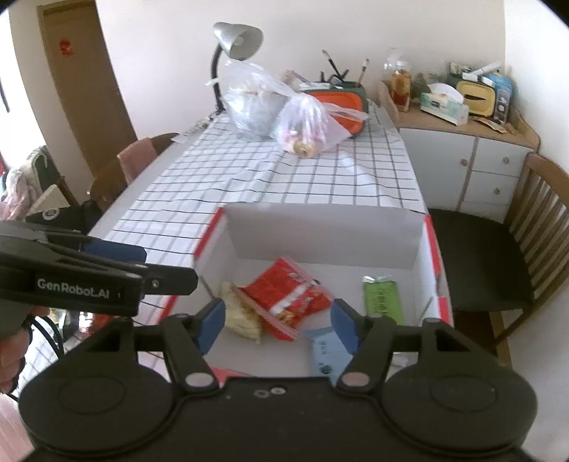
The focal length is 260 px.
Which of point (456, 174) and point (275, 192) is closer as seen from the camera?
point (275, 192)

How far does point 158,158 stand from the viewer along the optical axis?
2.705ft

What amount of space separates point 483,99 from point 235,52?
0.90 m

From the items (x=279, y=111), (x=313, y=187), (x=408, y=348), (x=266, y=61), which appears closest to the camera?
(x=408, y=348)

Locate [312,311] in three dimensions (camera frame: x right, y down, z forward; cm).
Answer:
(4.1, 8.9, 33.0)

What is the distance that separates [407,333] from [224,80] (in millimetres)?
892

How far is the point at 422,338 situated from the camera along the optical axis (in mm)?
72

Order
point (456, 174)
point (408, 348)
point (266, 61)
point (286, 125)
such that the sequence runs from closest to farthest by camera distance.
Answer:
1. point (408, 348)
2. point (286, 125)
3. point (456, 174)
4. point (266, 61)

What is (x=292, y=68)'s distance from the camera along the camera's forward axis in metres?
0.92

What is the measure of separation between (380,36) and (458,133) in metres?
0.49

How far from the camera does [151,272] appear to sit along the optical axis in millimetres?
128

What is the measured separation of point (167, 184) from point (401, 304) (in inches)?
24.74

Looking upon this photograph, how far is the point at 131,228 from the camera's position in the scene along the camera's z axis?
54.8 cm

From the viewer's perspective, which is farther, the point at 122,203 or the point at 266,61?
the point at 266,61

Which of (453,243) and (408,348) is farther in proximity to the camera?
(453,243)

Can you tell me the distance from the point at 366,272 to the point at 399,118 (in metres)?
0.63

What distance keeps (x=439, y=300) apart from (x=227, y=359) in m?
0.26

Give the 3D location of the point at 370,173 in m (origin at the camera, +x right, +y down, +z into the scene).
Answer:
(0.200, -0.152, 0.553)

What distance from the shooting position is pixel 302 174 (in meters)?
0.59

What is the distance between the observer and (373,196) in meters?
0.49

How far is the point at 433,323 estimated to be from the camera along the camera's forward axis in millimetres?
79

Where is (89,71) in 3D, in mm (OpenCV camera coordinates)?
(-1786, -1598, 1593)

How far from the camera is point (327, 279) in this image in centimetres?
37.7
